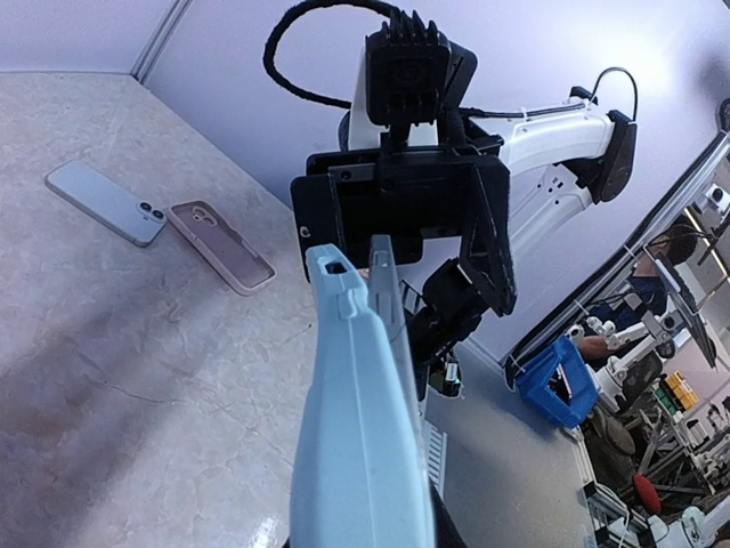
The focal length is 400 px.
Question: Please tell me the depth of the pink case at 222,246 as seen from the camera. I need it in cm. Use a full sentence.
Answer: The distance between the lens and the pink case at 222,246 is 47.3 centimeters.

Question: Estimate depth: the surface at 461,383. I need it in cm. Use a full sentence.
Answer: The distance from the camera to the surface at 461,383 is 61.6 centimeters.

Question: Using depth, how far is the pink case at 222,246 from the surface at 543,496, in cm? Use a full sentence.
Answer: Between the pink case at 222,246 and the surface at 543,496, the distance is 58.9 centimeters.

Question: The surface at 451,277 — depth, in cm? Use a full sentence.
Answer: The surface at 451,277 appears at a camera distance of 52.8 centimeters.

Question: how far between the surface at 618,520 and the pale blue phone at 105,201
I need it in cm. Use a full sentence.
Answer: The actual distance between the surface at 618,520 and the pale blue phone at 105,201 is close to 98.8 centimeters.

